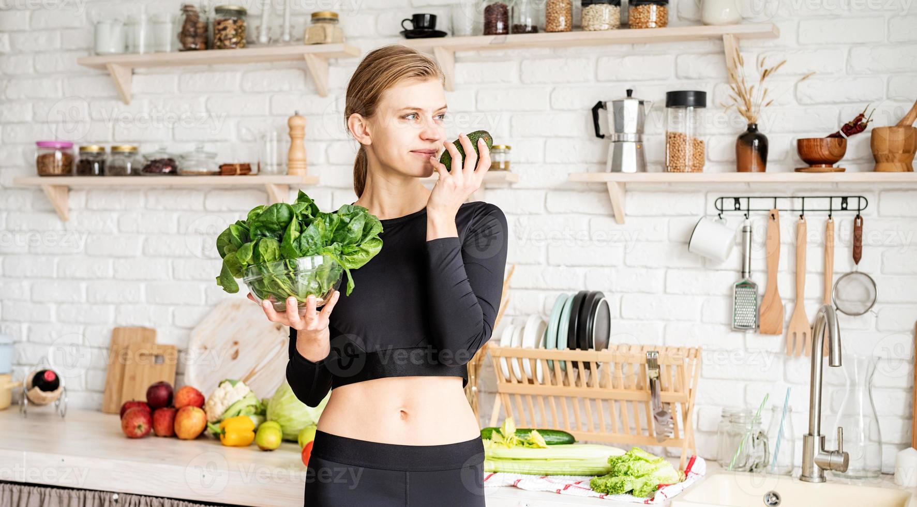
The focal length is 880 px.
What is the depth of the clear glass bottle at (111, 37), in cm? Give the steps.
Edge pixels: (109, 20), (109, 54)
True size ≈ 11.4 cm
Size in pixels = 54 - 20 = 34 px
Distance from the camera = focal length · true size / size in pixels = 880 · 11.4 / 34 = 295.1 cm
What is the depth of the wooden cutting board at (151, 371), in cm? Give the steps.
Edge pixels: (144, 343), (144, 400)
True size ≈ 19.1 cm
Size in pixels = 400 - 343 = 57 px
Distance from the camera = focal length · true size / size in pixels = 880 · 19.1 / 57 = 294.9 cm
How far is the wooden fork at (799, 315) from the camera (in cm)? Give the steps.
Edge pixels: (800, 216), (800, 355)
True size ≈ 37.5 cm
Size in pixels = 355 - 216 = 139 px
Distance from the camera = focal length · true size / size in pixels = 880 · 37.5 / 139 = 237.4 cm
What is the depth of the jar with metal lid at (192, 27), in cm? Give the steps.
Edge pixels: (191, 4), (191, 50)
True size ≈ 14.9 cm
Size in pixels = 50 - 4 = 46 px
Distance from the camera = focal length · true size / size in pixels = 880 · 14.9 / 46 = 285.0 cm
